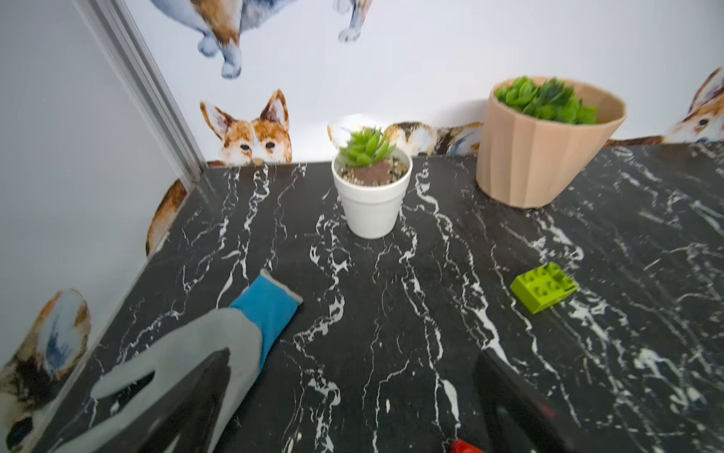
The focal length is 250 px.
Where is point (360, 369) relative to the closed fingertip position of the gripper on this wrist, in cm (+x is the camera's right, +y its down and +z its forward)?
(0.6, 7.5, 13.5)

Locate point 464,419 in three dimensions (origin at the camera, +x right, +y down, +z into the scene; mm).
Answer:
(89, 148, 202)

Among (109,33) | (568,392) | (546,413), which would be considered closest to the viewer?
(546,413)

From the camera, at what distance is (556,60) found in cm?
38.8

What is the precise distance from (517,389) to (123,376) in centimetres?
28.5

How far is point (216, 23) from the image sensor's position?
0.351m

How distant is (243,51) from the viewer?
1.225 feet

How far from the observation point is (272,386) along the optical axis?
22.4cm

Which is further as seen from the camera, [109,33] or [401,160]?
[109,33]

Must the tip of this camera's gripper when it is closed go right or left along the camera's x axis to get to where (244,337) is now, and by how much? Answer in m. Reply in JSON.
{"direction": "left", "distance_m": 0.104}

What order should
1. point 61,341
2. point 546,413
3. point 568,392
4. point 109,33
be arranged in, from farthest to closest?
point 109,33 > point 61,341 > point 568,392 > point 546,413

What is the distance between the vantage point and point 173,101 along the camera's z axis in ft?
1.361

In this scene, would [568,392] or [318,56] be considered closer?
[568,392]

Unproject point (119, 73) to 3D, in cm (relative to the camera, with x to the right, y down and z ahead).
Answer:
(-31.7, -18.9, 34.4)

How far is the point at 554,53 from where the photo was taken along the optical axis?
38.1 cm

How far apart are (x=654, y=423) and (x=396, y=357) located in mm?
199

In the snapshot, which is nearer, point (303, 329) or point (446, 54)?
point (303, 329)

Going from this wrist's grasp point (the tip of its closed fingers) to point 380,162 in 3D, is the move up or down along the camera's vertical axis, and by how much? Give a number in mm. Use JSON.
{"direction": "up", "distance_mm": 115}

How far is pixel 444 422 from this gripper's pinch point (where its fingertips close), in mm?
162

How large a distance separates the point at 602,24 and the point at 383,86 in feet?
1.031

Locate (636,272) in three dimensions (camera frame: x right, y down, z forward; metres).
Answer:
(0.314, 0.053, 0.280)

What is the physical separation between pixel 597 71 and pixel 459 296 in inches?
16.54

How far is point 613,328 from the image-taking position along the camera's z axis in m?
0.243

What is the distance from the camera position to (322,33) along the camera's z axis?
362mm

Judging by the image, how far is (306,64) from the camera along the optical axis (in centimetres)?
38.7

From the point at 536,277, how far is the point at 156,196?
52.8cm

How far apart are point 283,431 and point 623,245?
41.7 centimetres
